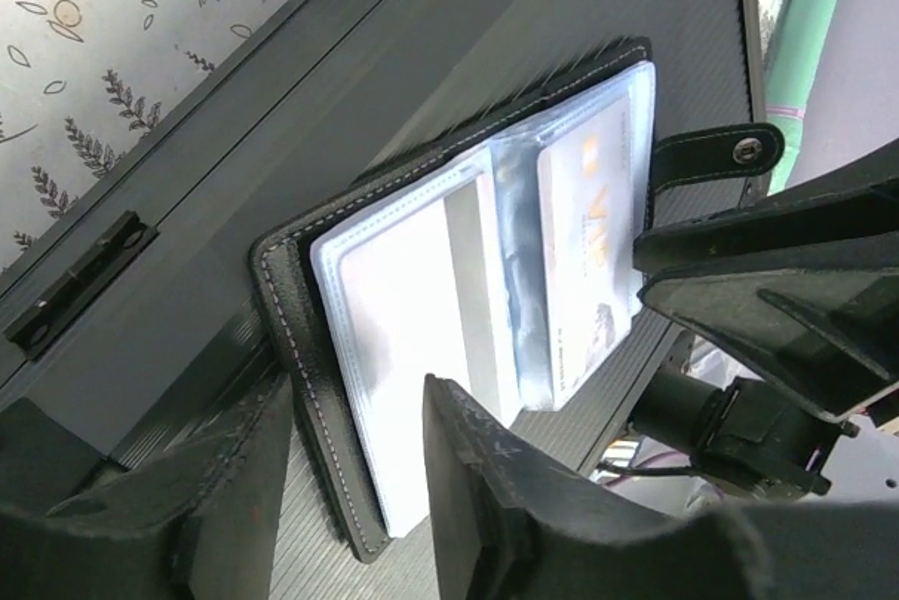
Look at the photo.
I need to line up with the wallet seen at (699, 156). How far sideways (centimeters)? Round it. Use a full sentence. Lining my fingers up with the wallet seen at (699, 156) takes a sideways move of 12 cm right.
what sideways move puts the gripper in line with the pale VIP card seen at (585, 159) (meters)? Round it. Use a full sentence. For the fingers to line up with the pale VIP card seen at (585, 159), the hand should shift 0.07 m right.
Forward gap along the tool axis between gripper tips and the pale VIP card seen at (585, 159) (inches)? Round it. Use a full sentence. Projected onto the approach axis, the distance from the fingertips to the pale VIP card seen at (585, 159) comes to 3 in.
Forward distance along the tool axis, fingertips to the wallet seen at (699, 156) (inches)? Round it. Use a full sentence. Along the gripper's pointing direction, the wallet seen at (699, 156) lies ahead of the fingertips by 4 in.
